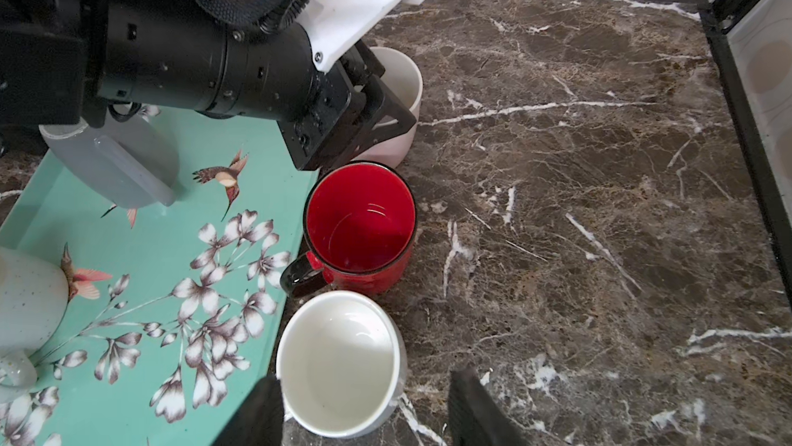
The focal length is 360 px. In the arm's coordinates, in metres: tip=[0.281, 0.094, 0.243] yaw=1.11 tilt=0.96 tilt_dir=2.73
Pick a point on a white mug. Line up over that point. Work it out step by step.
White mug: pixel (340, 352)
Spot straight below the gripper: (381, 396)
Gap right in the image ≈ -0.028 m
Gap up in the image ≈ 0.025 m
Image right, in the arm's axes = (cos(yaw), sin(yaw)) = (cos(1.11), sin(1.11)) = (0.445, 0.896)
Image up, in the arm's axes = (-sin(yaw), cos(yaw)) = (-0.896, 0.445)
Move = gap right · image right + gap up · image up = -0.028 · (0.445, 0.896) + 0.025 · (-0.896, 0.445) = (-0.035, -0.014) m
Target = tip + move = (0.281, 0.094) + (-0.035, -0.014) = (0.246, 0.080) m
Distance to move = √((-0.035)² + (-0.014)²) = 0.038 m
Lined up before moving (within 0.02 m)? 0.038 ≥ 0.02, so no
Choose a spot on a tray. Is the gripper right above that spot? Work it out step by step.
Tray: pixel (145, 383)
Spot straight below the gripper: (381, 396)
Gap right in the image ≈ -0.205 m
Gap up in the image ≈ 0.008 m
Image right, in the arm's axes = (cos(yaw), sin(yaw)) = (cos(1.11), sin(1.11)) = (0.445, 0.896)
Image up, in the arm's axes = (-sin(yaw), cos(yaw)) = (-0.896, 0.445)
Move = gap right · image right + gap up · image up = -0.205 · (0.445, 0.896) + 0.008 · (-0.896, 0.445) = (-0.098, -0.180) m
Target = tip + move = (0.281, 0.094) + (-0.098, -0.180) = (0.183, -0.086) m
Distance to move = √((-0.098)² + (-0.180)²) = 0.205 m
Lined up (within 0.02 m)? 0.205 ≥ 0.02, so no
